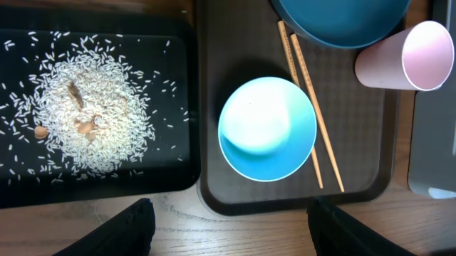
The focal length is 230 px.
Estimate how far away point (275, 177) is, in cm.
27.4
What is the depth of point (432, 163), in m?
0.347
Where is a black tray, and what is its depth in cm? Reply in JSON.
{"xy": [172, 174], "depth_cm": 29.0}
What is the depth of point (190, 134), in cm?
29.0
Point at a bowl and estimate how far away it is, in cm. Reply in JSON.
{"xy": [268, 120], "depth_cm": 30.9}
